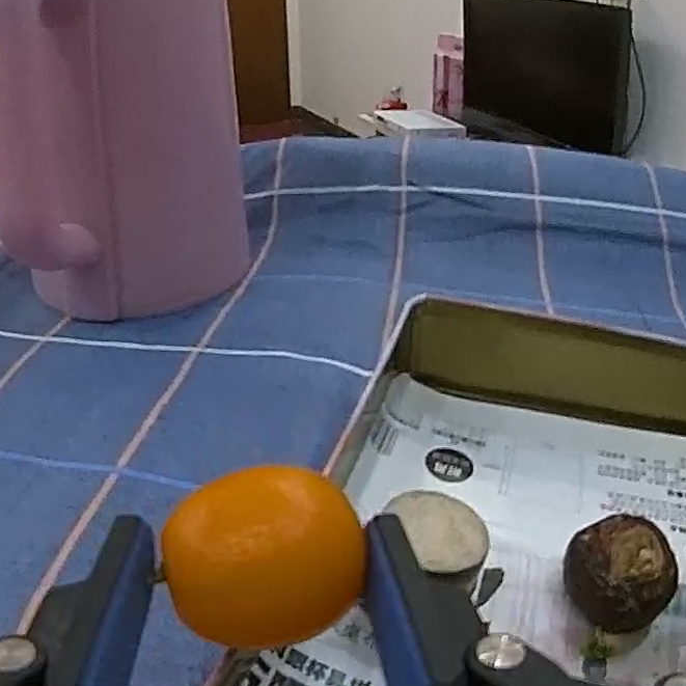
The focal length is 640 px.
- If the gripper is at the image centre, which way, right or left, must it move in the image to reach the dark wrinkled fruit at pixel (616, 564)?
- Right.
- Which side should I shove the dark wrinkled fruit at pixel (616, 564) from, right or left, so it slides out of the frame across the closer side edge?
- Left.
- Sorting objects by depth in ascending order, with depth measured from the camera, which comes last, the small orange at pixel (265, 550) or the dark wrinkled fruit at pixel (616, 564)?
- The dark wrinkled fruit.
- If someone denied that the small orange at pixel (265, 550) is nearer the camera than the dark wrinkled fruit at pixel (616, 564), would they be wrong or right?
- Wrong.
